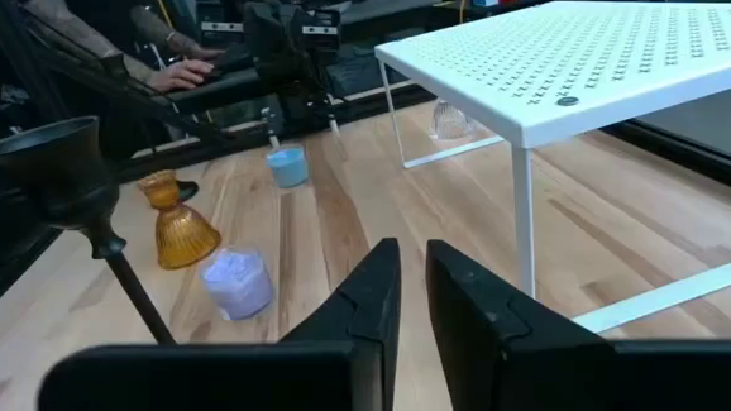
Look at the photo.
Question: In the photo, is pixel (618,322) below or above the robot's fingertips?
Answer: Below.

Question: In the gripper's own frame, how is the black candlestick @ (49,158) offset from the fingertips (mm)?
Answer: Left: 104 millimetres, up: 22 millimetres and forward: 14 millimetres.

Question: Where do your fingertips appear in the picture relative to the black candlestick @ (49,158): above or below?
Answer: Below.

